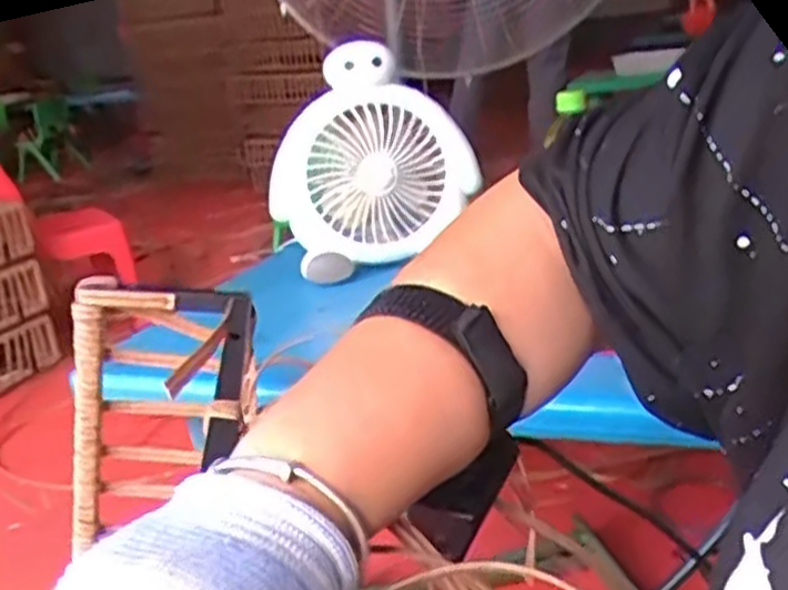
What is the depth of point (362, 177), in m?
1.035
